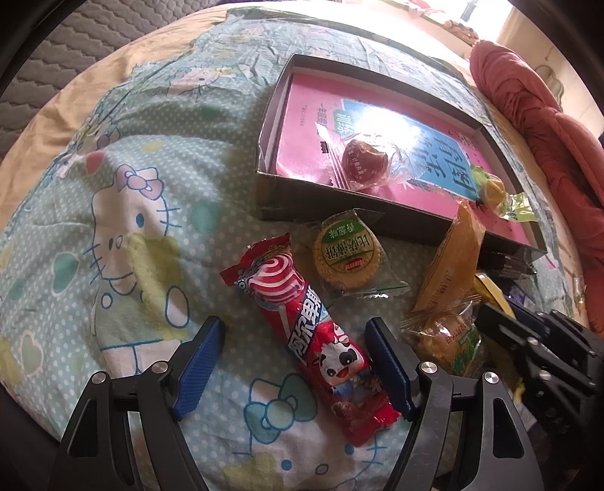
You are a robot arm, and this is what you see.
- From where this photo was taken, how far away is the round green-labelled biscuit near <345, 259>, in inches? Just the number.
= 4.4
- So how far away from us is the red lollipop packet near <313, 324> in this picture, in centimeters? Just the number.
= 9.6
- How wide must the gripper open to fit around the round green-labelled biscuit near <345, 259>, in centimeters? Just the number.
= 3.3
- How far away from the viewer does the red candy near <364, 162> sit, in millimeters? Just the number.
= 133
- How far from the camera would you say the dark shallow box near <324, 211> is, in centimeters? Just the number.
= 12.7
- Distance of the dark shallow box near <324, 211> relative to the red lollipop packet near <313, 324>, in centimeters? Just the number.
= 6.3
